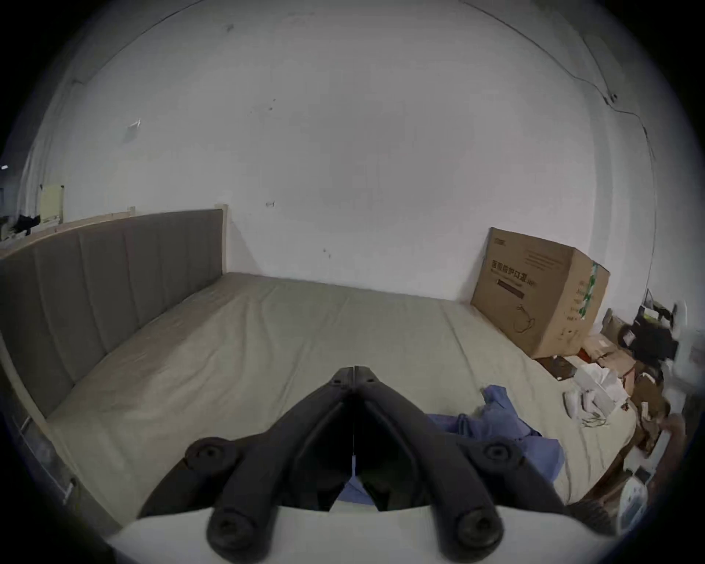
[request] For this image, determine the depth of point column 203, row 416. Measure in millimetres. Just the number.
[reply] 285
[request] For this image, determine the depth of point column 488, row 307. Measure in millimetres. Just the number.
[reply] 1027
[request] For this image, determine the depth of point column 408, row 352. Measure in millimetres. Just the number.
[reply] 627
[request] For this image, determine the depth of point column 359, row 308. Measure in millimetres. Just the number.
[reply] 893
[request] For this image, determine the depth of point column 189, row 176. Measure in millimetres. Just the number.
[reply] 863
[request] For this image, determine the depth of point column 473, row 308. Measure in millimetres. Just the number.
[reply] 1124
